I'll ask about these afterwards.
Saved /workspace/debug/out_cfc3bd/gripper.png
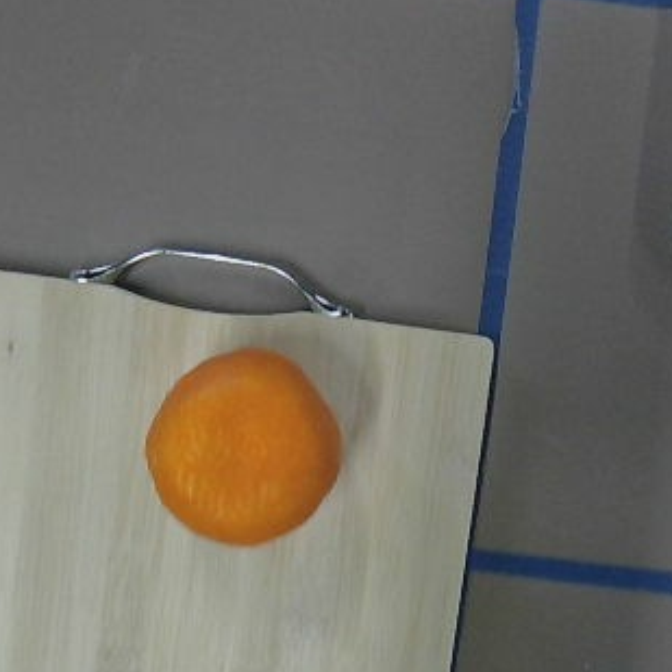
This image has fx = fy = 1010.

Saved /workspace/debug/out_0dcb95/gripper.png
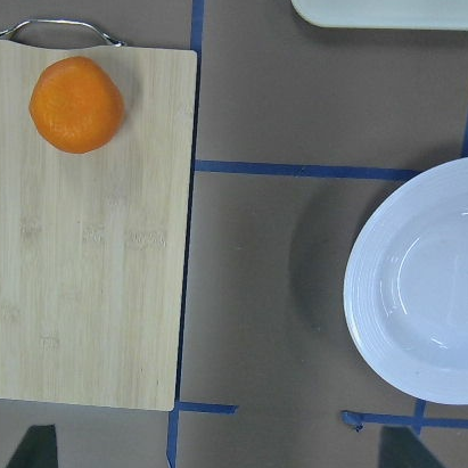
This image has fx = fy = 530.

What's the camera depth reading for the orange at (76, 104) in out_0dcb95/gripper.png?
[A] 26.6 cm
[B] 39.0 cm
B
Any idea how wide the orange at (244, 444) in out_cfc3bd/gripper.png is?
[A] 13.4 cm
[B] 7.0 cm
B
